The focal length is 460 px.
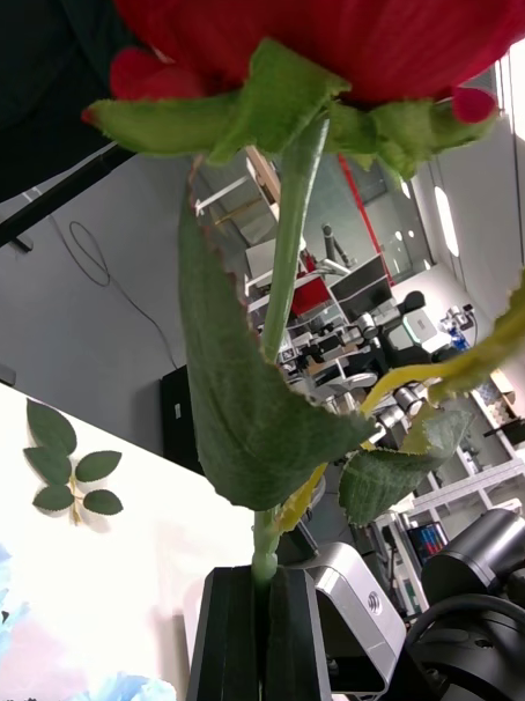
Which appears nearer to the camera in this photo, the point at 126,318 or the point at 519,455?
the point at 126,318

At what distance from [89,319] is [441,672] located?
7.065ft

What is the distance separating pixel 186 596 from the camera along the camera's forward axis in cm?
57.7

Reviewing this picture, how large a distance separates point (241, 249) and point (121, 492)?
5866 mm

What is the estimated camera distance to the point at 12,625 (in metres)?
0.270

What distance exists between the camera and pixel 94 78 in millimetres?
825

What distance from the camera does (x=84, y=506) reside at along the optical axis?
0.481 metres

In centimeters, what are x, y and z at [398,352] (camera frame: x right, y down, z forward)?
(65.1, 0.8, 217.5)

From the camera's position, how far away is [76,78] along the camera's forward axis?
813mm

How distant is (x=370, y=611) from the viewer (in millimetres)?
150

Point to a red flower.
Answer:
(334, 32)

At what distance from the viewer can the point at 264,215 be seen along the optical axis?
6.039 metres

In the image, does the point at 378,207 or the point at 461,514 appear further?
the point at 378,207

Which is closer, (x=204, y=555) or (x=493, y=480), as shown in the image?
(x=204, y=555)

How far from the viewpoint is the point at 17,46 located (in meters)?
0.750

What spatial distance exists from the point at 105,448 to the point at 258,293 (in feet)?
17.446

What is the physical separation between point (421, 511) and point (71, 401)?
16.417 ft

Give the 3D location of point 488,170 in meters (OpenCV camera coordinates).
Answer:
(2.267, -1.808, 4.531)
